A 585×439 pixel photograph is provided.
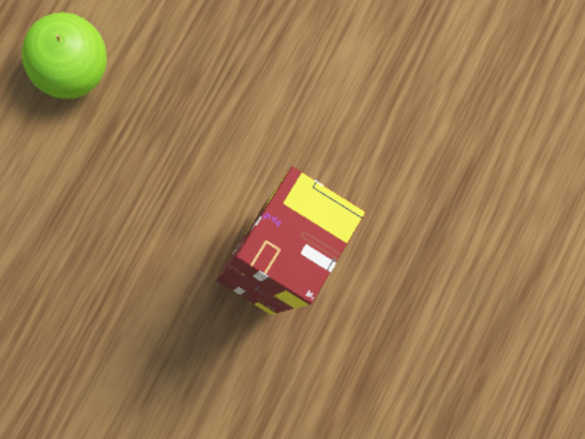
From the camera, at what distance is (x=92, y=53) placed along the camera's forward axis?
632 mm

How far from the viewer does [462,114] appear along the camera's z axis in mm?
752

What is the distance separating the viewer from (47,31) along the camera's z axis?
0.62 meters

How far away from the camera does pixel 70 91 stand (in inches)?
25.16

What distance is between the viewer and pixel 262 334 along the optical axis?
676 mm

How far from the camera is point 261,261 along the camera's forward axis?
491 mm

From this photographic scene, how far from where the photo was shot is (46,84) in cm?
63.0

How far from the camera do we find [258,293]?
59.3 centimetres

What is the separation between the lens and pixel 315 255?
0.50m
